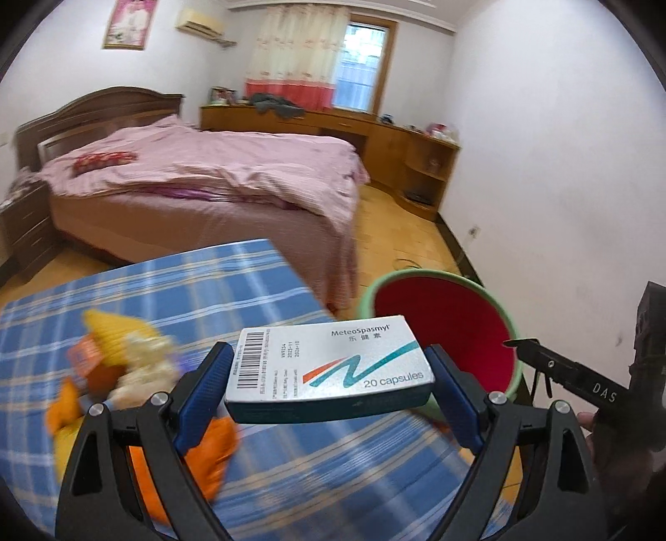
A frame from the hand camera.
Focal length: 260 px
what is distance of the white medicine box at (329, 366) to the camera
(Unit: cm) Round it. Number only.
10
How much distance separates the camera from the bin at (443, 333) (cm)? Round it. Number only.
41
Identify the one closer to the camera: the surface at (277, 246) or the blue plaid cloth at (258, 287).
blue plaid cloth at (258, 287)
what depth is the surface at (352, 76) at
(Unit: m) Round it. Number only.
2.68
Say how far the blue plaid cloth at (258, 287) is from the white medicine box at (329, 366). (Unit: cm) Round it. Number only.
25
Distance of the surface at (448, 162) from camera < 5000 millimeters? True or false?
true
